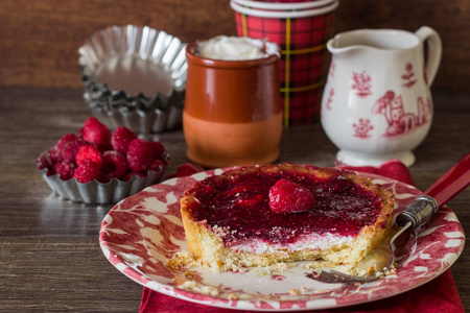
<question>Which of the two, the golden pastry crust at [329, 256] or the pile of raspberry, is bigger when measured along its longest axis?
[A] the golden pastry crust [B] the pile of raspberry</question>
<answer>[A] the golden pastry crust</answer>
<question>Tell me if the brown ceramic jar is wider than 0.1 m.
[A] No [B] Yes</question>
<answer>[A] No</answer>
<question>I'm about to grab the ceramic pitcher. How wide is it?
[A] 0.207 m [B] 0.096 m [C] 0.045 m [D] 0.021 m</question>
<answer>[B] 0.096 m</answer>
<question>Where along the depth axis is the ceramic pitcher, counting from the camera?
[A] 0.624 m [B] 1.195 m [C] 4.375 m [D] 2.286 m</question>
<answer>[A] 0.624 m</answer>
